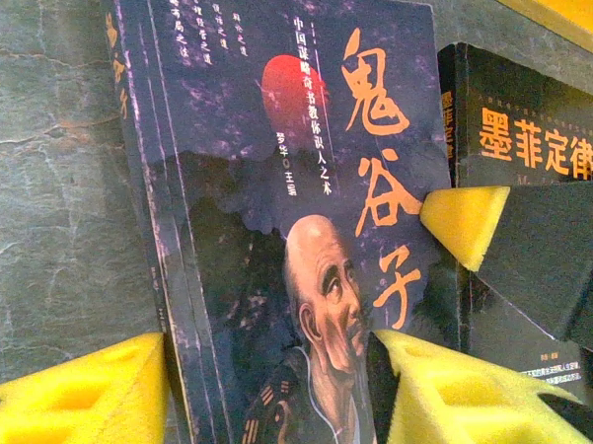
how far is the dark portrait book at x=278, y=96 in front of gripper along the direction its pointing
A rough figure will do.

7 cm

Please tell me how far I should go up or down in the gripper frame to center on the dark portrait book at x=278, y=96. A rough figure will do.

up: 5 cm

